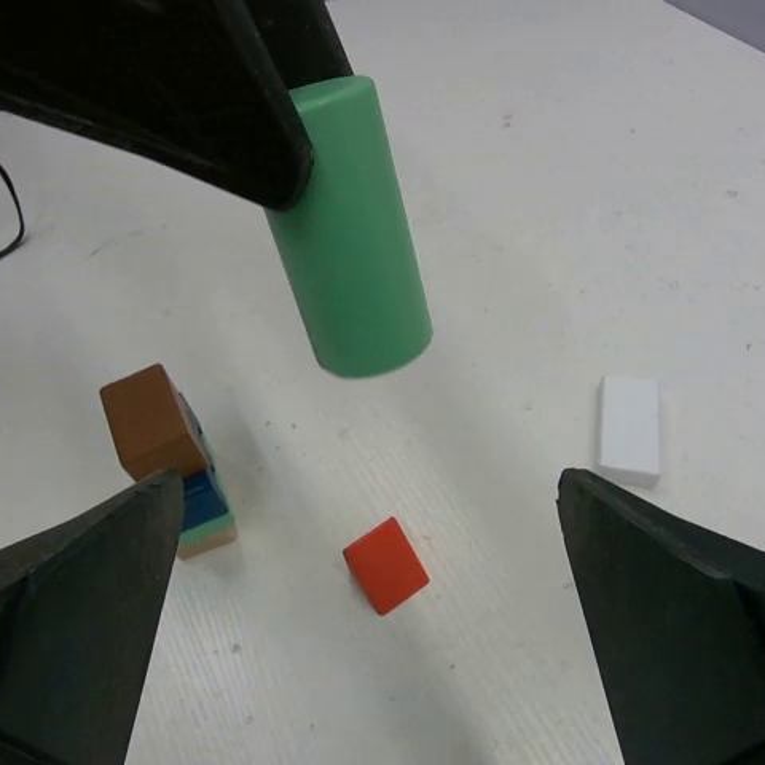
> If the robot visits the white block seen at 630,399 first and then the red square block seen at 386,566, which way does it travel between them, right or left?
left
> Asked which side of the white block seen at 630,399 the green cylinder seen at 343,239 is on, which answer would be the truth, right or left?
left
